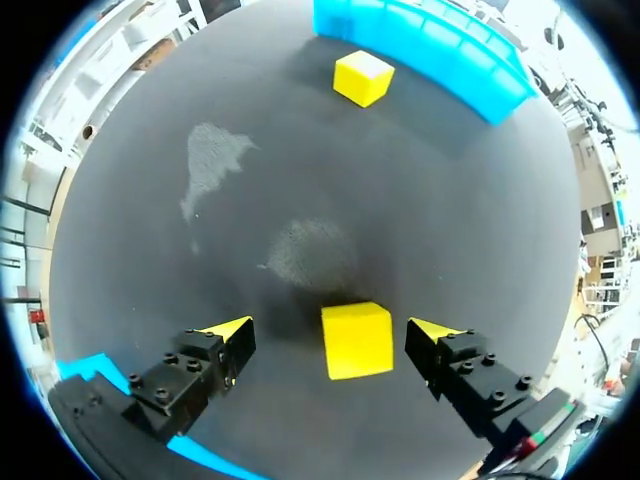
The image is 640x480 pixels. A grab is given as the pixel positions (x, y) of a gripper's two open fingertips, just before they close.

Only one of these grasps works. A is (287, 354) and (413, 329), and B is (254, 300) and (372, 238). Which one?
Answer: A

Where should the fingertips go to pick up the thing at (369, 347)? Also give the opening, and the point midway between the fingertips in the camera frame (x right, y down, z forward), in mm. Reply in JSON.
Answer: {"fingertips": [[303, 337], [397, 326]], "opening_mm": 53, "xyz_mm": [12, 48, 106]}

